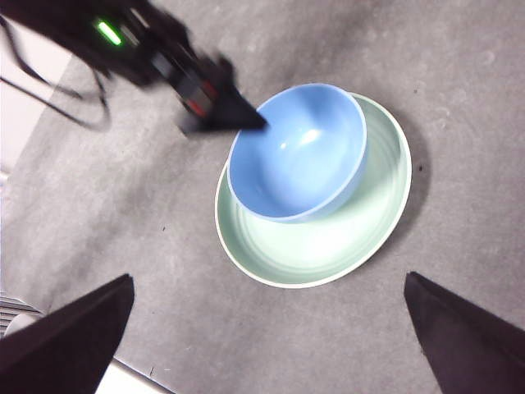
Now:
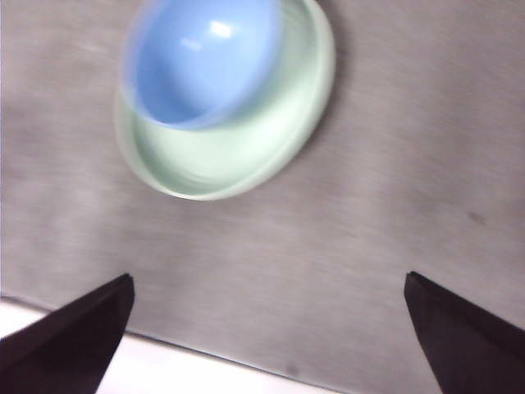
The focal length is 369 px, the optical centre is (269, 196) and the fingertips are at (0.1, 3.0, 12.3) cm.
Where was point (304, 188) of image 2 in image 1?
[376, 293]
